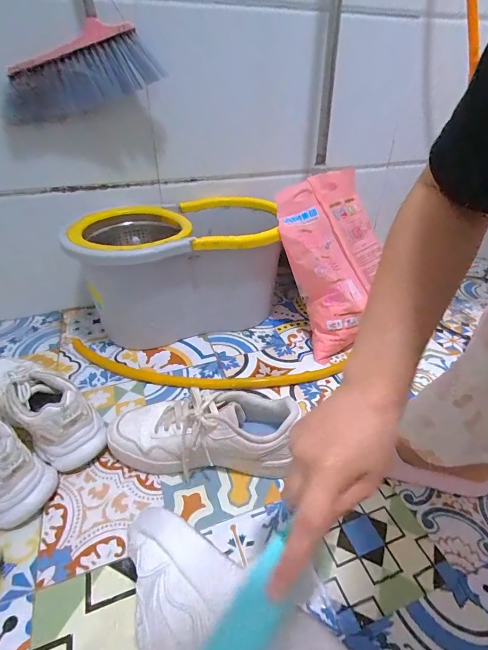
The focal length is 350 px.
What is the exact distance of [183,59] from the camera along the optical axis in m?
0.628

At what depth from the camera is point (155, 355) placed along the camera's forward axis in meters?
0.705

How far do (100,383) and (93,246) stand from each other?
9.65 inches

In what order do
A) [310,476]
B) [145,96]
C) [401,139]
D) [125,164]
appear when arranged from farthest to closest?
[401,139] > [125,164] > [145,96] > [310,476]

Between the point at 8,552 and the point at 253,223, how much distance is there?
2.357ft

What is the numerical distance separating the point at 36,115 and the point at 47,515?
2.051ft

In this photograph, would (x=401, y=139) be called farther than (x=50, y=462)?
Yes

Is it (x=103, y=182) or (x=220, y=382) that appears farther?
(x=103, y=182)

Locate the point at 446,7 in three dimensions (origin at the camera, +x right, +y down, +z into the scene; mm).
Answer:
(429, -675, 746)

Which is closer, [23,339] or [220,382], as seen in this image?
[220,382]

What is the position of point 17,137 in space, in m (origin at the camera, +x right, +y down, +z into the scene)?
(-0.398, -0.329, 0.618)

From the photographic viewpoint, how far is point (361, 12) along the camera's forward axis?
66.3 cm

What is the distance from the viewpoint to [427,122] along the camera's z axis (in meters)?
0.900

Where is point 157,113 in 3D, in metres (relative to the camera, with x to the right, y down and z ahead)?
(-0.166, -0.407, 0.675)

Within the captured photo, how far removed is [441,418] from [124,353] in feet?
1.880

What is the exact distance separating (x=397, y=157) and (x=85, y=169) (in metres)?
0.745

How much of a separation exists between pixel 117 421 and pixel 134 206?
1.494 feet

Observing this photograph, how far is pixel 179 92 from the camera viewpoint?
2.189ft

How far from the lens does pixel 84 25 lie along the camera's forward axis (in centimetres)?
52.3

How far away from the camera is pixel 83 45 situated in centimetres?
54.8

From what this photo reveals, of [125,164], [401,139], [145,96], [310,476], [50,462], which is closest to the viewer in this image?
[310,476]

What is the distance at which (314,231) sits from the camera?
0.688 metres

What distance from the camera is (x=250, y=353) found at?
71.1 centimetres
